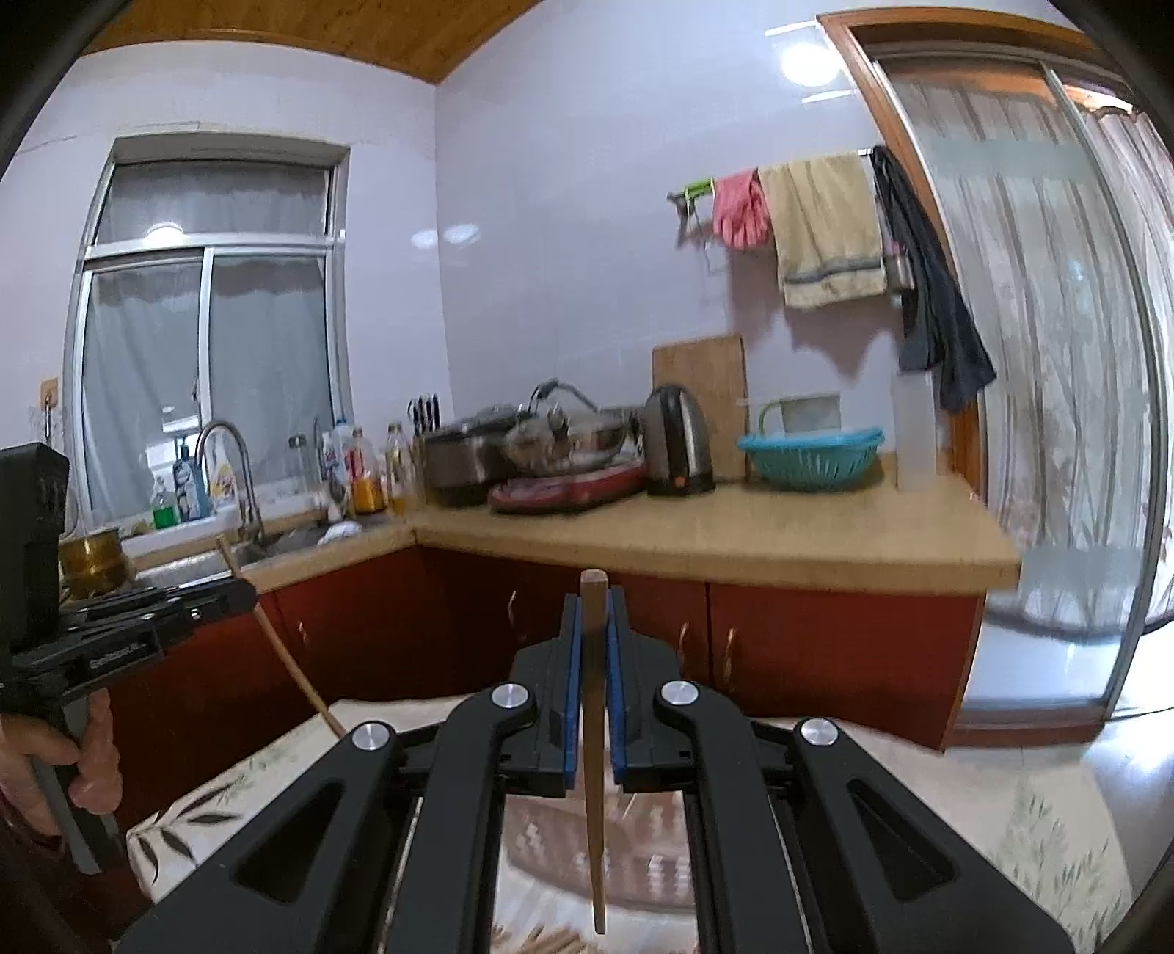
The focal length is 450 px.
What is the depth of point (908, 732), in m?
0.43
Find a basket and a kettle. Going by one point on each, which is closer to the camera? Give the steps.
Basket: pixel (808, 461), depth ~ 73.8 cm
Kettle: pixel (674, 428), depth ~ 87.4 cm
Comparison: 73.8 < 87.4
Closer: basket
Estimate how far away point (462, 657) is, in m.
1.02
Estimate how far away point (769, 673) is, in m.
0.55
